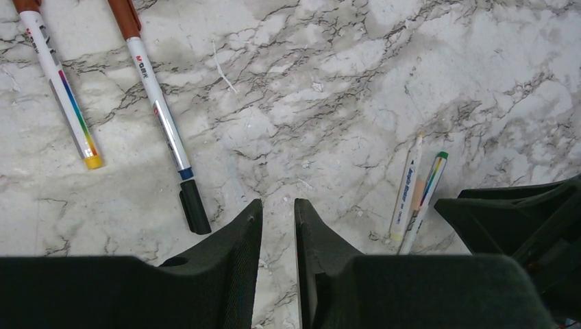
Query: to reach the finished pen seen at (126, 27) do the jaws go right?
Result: no
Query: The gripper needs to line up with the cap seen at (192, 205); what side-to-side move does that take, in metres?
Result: left: 0.066 metres
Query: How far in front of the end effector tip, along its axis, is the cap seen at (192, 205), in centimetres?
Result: around 3.8 centimetres
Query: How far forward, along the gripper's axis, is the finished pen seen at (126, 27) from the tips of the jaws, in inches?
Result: around 4.6 inches
